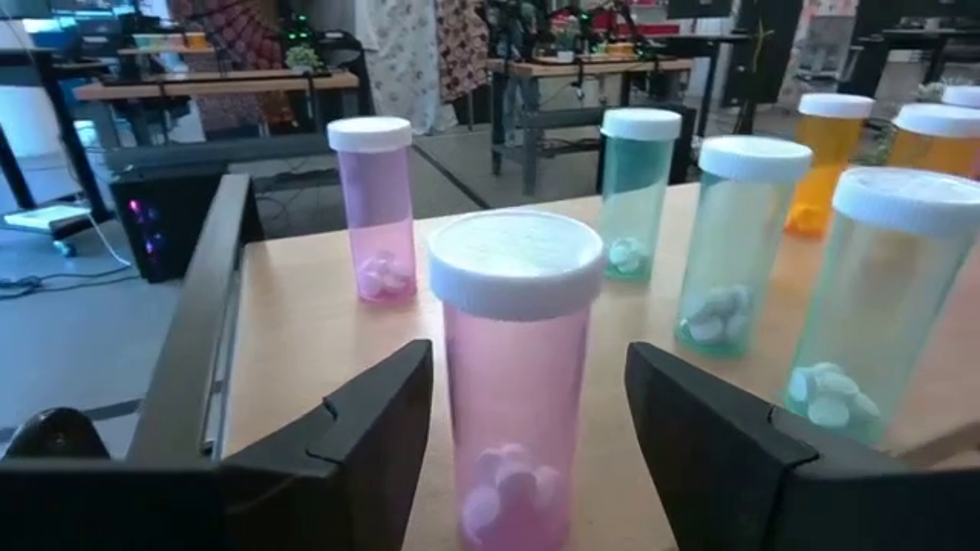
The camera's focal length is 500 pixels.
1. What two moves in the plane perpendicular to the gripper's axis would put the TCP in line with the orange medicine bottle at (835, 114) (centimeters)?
right by 13.7 cm and up by 5.0 cm
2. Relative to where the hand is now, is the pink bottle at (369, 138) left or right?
left
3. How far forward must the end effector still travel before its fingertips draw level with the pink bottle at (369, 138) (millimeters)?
64 mm
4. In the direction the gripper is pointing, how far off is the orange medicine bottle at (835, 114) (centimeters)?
12.7 cm
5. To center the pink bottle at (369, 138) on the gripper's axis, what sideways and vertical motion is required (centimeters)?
left by 4.9 cm and up by 4.4 cm
